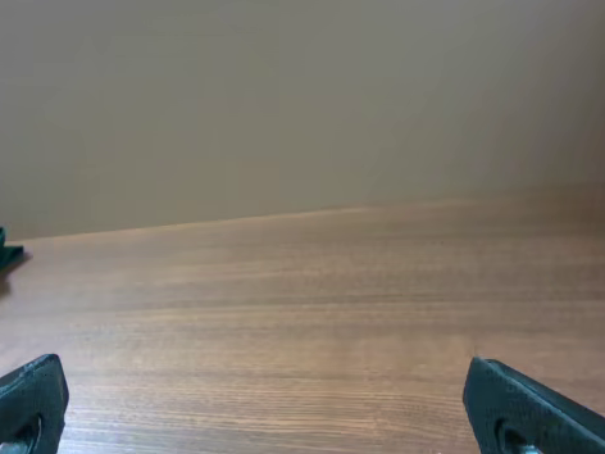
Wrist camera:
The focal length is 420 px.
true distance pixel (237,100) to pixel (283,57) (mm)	87
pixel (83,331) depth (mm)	445
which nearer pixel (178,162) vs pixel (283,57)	pixel (283,57)
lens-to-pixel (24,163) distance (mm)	659
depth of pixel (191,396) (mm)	339
